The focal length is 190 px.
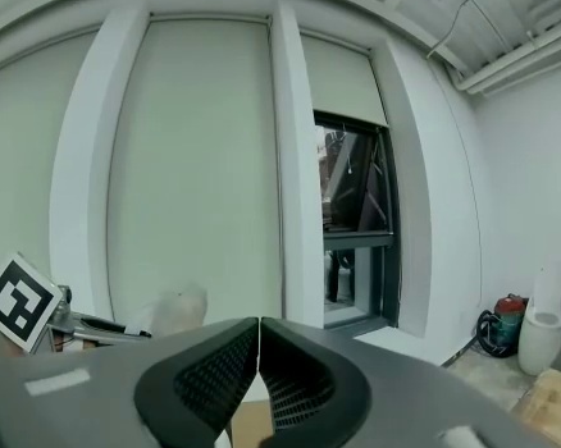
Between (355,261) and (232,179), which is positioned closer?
(232,179)

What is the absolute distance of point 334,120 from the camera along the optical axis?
3.830 ft

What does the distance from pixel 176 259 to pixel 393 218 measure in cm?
135.5

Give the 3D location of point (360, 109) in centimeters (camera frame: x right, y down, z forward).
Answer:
(55.5, -78.1, 118.4)

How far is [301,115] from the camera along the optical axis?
0.78 m

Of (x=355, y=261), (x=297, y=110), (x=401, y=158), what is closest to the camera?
(x=297, y=110)

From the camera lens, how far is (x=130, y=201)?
689 mm

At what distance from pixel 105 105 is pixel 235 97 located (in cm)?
62.0

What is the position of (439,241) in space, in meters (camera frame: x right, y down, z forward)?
(1.009, 0.100, 1.047)

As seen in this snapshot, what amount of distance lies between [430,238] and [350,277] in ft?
2.06

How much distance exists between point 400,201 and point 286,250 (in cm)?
91.9

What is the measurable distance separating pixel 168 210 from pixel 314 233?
61.4cm

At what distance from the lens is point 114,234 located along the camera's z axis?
65.5 cm

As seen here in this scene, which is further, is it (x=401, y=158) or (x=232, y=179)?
(x=401, y=158)

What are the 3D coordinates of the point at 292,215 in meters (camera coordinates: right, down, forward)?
(0.051, -0.035, 0.807)

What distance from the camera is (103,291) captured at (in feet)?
1.89

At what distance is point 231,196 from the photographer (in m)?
0.83

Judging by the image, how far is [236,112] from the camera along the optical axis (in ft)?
2.88

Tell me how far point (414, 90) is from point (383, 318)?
1.69 meters

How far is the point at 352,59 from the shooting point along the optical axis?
1.23 m

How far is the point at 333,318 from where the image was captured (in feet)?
4.32

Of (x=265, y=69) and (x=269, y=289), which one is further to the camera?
(x=265, y=69)

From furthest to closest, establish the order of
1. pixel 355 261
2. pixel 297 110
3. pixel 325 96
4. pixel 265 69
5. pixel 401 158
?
pixel 355 261, pixel 401 158, pixel 325 96, pixel 265 69, pixel 297 110
